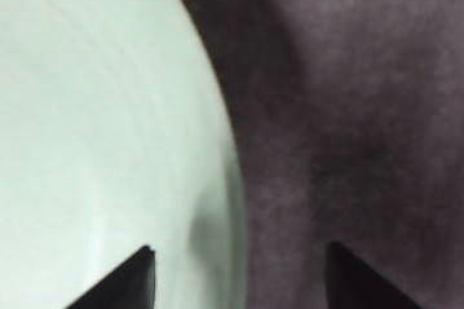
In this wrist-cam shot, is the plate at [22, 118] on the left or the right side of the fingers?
The answer is left.
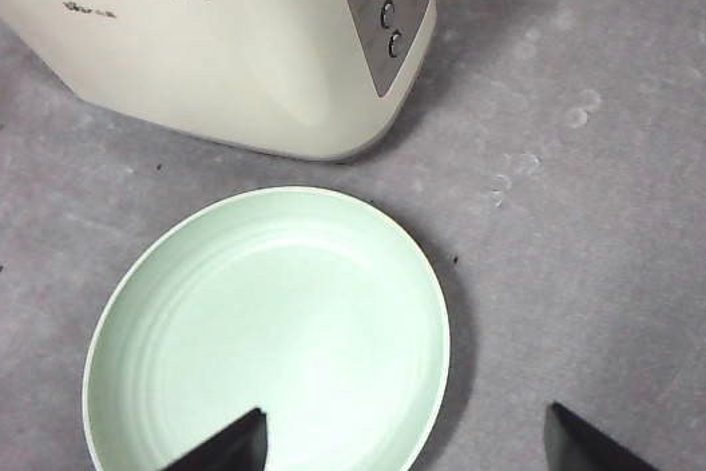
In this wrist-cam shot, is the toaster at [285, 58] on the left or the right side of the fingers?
The answer is left.
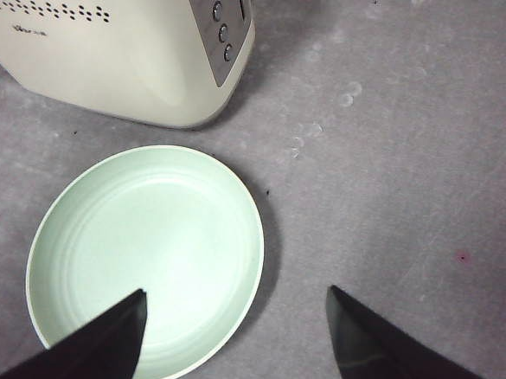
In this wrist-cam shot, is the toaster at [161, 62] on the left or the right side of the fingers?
The answer is left.
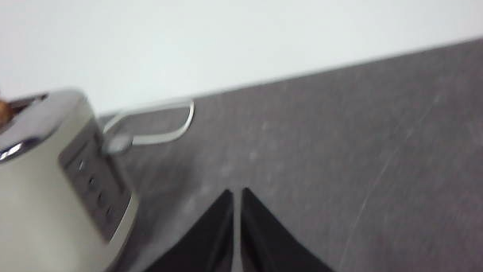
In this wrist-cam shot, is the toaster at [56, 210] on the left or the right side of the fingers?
The answer is left.
